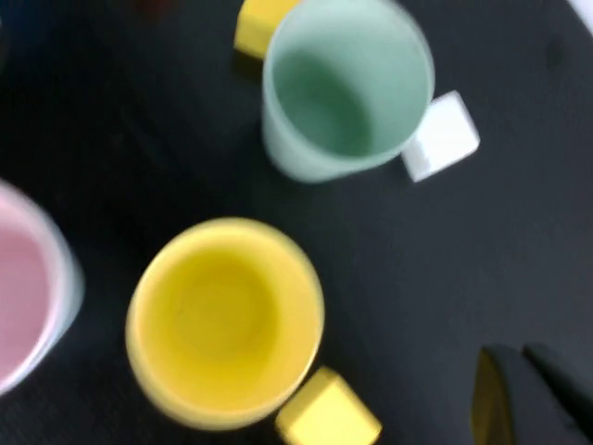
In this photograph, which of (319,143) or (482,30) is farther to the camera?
(482,30)

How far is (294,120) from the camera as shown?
0.346 metres

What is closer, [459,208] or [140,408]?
[140,408]

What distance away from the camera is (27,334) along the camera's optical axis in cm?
28.9

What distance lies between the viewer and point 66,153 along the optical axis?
1.052 ft

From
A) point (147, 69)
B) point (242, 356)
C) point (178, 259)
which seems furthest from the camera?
point (147, 69)

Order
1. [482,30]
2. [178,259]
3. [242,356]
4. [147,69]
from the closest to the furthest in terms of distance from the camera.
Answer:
[178,259]
[242,356]
[147,69]
[482,30]

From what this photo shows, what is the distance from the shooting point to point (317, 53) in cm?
31.0

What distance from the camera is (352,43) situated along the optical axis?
293mm

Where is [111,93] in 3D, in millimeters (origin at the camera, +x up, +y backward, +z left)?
(80, -330, 104)

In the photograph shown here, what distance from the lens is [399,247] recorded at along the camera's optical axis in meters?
0.351

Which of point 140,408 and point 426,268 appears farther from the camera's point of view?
point 426,268

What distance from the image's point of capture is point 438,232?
0.357m

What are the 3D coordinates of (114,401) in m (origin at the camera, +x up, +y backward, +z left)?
(-0.094, -0.307, 0.095)

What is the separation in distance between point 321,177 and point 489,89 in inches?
5.71

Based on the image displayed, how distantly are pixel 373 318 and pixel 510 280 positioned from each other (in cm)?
9.5

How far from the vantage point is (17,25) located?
1.062ft

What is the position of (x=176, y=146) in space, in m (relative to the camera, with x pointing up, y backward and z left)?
(0.049, -0.333, 0.067)

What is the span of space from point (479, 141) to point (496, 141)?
0.040ft

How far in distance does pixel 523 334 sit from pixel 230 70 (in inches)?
9.74

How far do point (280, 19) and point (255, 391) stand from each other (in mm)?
205

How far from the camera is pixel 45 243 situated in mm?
238

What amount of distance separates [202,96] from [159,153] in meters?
0.044
